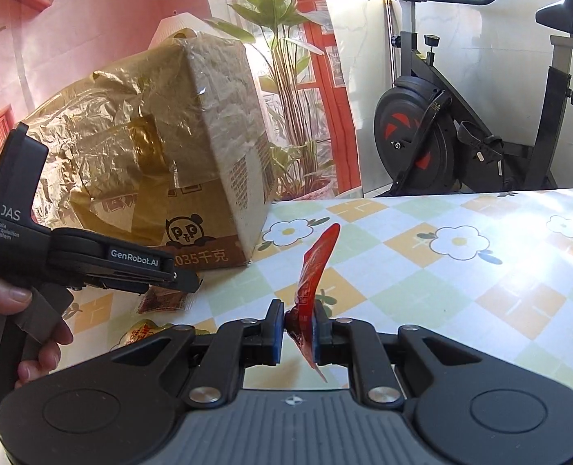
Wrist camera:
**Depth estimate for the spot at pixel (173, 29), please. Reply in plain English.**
The range from the camera to the spot at pixel (173, 29) is 0.670 meters.

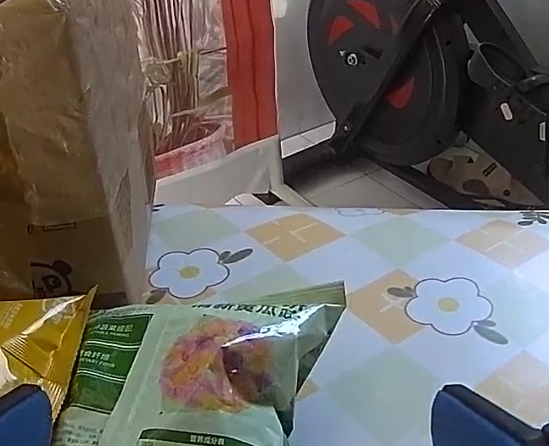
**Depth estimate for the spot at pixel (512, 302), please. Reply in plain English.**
The range from the camera to the spot at pixel (512, 302) is 0.394 meters.

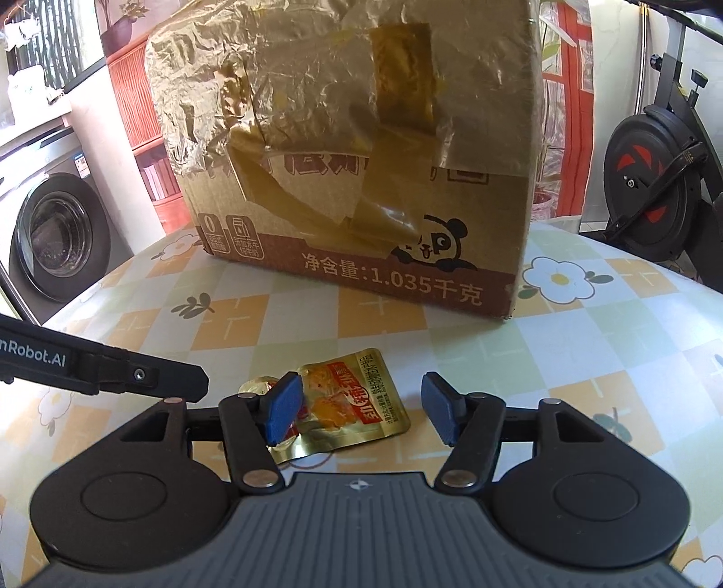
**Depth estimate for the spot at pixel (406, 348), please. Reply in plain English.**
The range from the camera to the spot at pixel (406, 348) is 0.193 meters.

